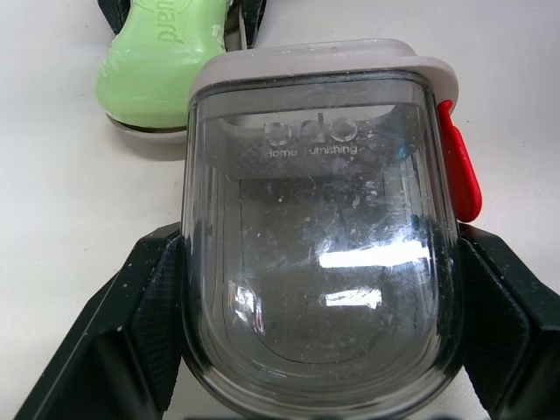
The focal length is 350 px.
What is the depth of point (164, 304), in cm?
7.2
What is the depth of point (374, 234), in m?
0.08
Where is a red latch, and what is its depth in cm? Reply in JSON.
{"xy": [462, 171], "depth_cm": 8.6}
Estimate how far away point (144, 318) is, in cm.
6.3
